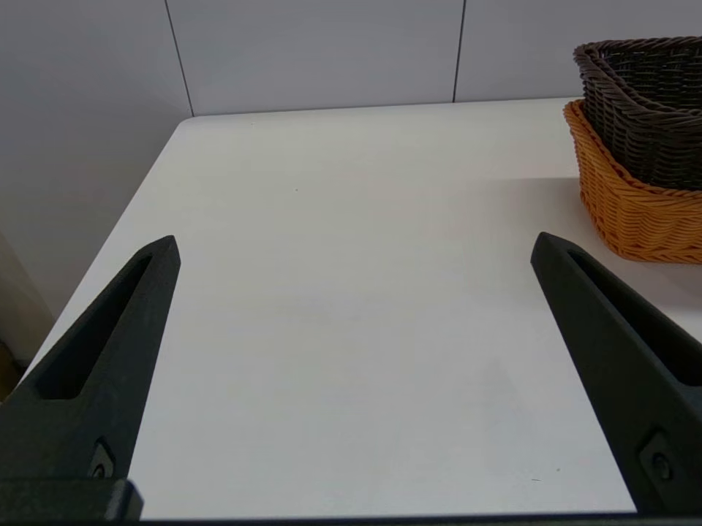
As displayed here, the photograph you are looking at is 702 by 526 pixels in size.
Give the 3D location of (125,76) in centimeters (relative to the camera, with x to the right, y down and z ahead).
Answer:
(-33.6, -27.8, 68.5)

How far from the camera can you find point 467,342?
368 millimetres

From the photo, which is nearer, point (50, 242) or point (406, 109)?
point (406, 109)

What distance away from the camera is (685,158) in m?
0.384

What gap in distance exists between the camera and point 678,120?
1.200 ft

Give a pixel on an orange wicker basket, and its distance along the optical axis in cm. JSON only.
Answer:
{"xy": [671, 218], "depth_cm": 40.0}

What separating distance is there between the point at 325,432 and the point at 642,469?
0.247 meters

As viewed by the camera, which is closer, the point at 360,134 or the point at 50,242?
the point at 360,134

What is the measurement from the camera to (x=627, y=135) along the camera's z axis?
0.398 m

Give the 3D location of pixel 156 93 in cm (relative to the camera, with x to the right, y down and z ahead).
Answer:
(-29.8, -25.8, 70.5)

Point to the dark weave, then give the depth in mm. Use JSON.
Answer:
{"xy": [678, 124], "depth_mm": 367}

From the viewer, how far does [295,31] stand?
2.161ft

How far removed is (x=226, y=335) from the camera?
37.7cm

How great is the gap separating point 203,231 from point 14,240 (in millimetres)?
640

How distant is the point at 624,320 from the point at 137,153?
2.662 feet

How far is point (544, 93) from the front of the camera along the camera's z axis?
739mm

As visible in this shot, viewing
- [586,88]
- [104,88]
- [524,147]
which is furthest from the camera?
[104,88]

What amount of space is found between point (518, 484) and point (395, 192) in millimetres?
338

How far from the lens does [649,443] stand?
83mm
